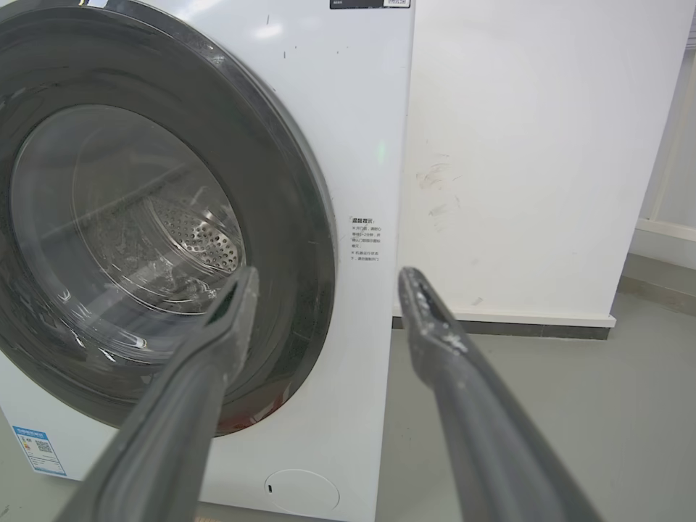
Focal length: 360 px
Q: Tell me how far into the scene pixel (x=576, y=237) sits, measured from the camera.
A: 970 millimeters
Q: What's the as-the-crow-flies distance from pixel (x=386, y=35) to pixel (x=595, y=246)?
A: 920 millimeters
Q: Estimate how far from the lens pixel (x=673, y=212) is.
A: 1219 millimeters
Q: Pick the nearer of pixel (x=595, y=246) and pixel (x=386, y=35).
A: pixel (x=386, y=35)
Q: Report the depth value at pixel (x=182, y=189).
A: 424 millimeters
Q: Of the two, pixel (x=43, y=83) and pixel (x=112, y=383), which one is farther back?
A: pixel (x=112, y=383)
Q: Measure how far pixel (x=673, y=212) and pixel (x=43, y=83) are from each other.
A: 1647 millimeters
